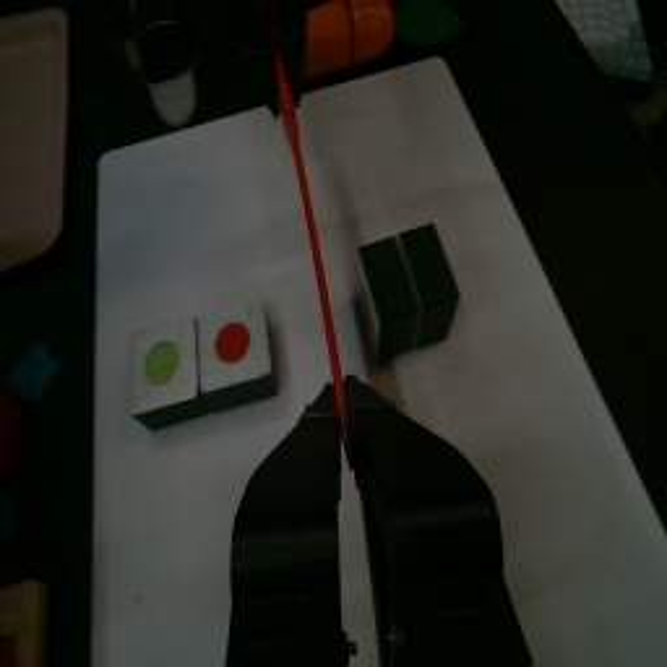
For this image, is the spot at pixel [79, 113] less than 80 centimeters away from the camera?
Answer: Yes
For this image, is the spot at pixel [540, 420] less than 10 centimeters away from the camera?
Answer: No
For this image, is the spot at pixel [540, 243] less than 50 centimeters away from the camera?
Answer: Yes
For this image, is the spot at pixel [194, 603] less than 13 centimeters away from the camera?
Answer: No
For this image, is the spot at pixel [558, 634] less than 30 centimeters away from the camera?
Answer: Yes
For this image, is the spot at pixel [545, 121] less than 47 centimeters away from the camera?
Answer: Yes
